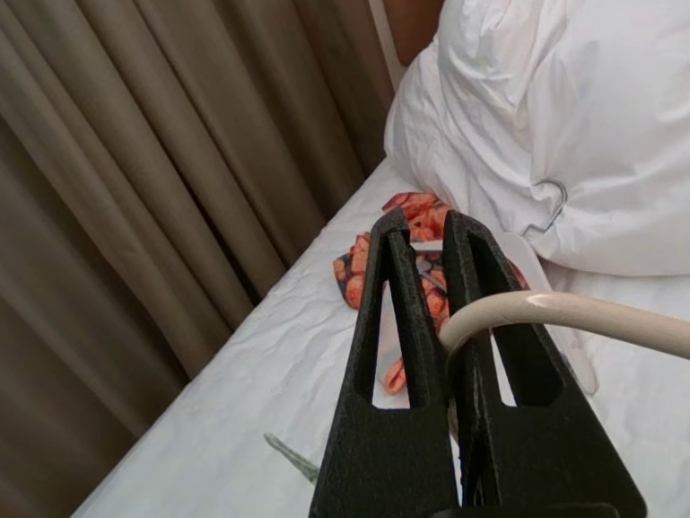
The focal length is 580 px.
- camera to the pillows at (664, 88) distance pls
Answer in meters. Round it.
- 0.68 meters.
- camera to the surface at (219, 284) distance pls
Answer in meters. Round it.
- 1.50 meters.
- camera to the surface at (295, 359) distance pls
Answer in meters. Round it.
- 0.90 meters.
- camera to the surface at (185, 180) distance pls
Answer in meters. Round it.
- 1.46 meters.
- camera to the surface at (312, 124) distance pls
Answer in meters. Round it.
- 1.67 meters.
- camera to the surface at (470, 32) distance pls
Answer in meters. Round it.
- 0.82 meters.
